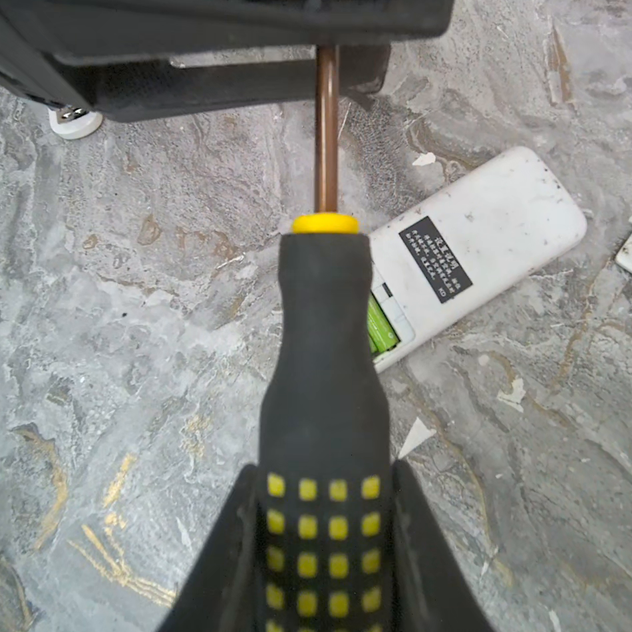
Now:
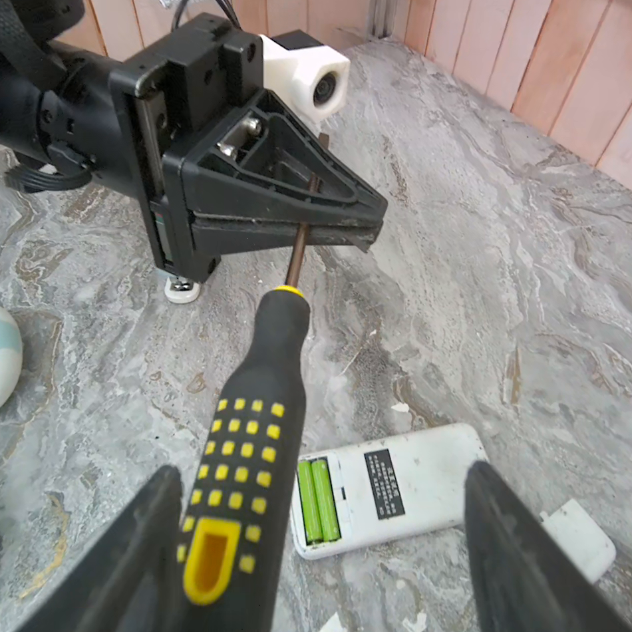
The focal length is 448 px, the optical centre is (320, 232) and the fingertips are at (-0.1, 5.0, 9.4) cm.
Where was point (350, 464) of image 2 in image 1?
[386, 252]
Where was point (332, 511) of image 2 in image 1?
[380, 316]
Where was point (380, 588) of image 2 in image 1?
[461, 372]
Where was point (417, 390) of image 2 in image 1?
[439, 131]
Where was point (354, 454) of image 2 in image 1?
[386, 239]
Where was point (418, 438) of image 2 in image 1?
[463, 189]
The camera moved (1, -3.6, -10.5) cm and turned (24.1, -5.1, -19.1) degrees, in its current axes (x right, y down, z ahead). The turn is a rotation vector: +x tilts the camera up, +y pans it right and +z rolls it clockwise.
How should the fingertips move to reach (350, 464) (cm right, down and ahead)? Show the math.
In image 1: (386, 252)
Lens distortion: small
Without the rotation = (386, 252) rotated by (-24.1, 5.1, 19.1) degrees = (392, 488)
Shift in x = 392 − 350 = 42 px
Pixels from centre = 392 − 320 = 72 px
Depth = (focal length × move right − pixels from centre × move ahead) ÷ shift = (448 × 1 − 72 × (-10.5)) ÷ 42 = (448 − (-756)) ÷ 42 = 1204 ÷ 42 = 28.7 cm
Right of the camera ≈ 1.9 cm
Down from the camera ≈ 13.9 cm
From the fingertips = (right, down, depth) − fingertips = (1.9, 13.9, 28.7) − (-0.1, 5.0, 9.4) = (2.0, 8.9, 19.3) cm
Would the fingertips close on that exact spot? no
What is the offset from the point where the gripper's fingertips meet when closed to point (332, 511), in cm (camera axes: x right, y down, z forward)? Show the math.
In image 1: (380, 316)
Lens distortion: small, but non-square pixels can throw off triangulation
Estimated depth ≈ 27.6 cm
Right of the camera ≈ 0.7 cm
Down from the camera ≈ 16.1 cm
From the fingertips = (right, down, depth) − fingertips = (0.7, 16.1, 27.6) − (-0.1, 5.0, 9.4) = (0.8, 11.1, 18.2) cm
Would the fingertips close on that exact spot? no
